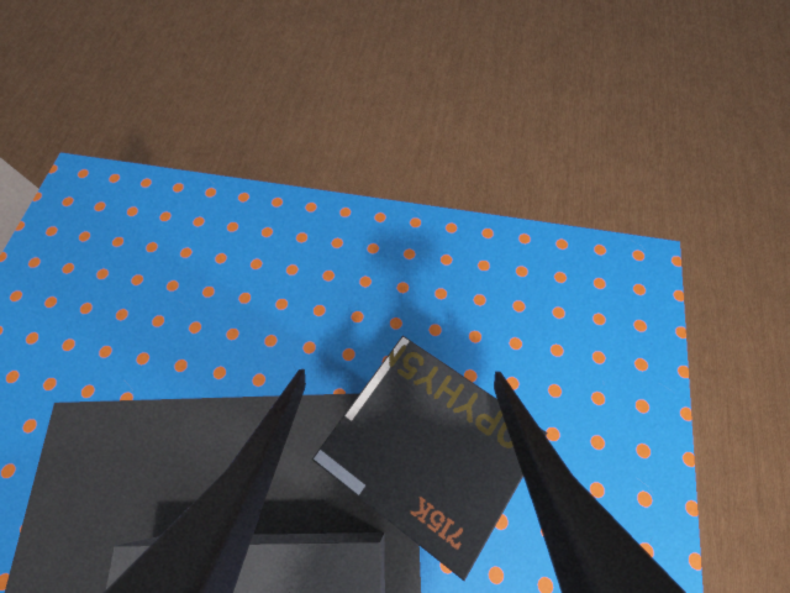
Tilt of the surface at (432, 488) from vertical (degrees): 90
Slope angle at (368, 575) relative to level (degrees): 0
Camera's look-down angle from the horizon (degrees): 67
